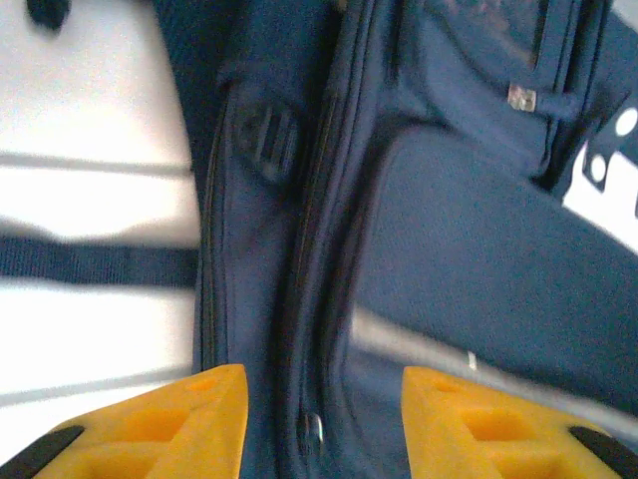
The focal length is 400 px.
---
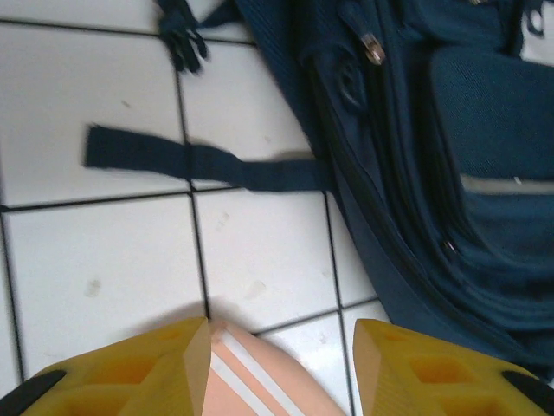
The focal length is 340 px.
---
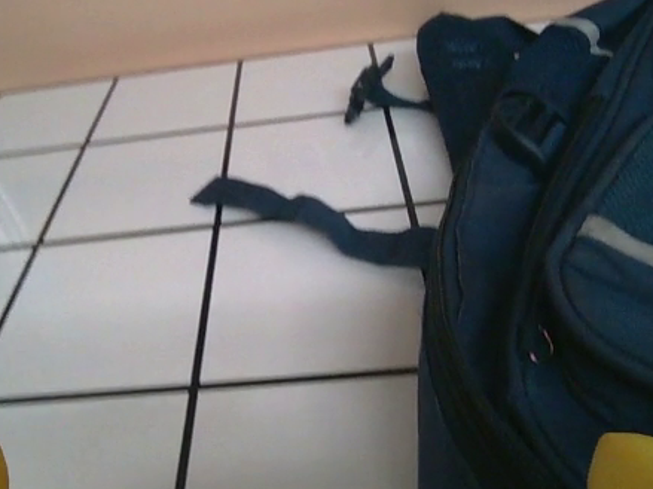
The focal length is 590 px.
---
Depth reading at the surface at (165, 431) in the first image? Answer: Approximately 7.3 centimeters
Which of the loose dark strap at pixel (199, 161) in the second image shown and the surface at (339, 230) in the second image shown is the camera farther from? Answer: The surface at (339, 230) in the second image shown
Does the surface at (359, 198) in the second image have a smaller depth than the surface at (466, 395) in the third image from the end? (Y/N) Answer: N
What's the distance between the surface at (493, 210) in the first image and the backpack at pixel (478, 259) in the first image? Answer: Approximately 2.9 centimeters
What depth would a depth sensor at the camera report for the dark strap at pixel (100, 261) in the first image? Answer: Approximately 17.8 centimeters
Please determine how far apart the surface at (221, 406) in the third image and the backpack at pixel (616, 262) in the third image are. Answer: Approximately 14.4 centimeters
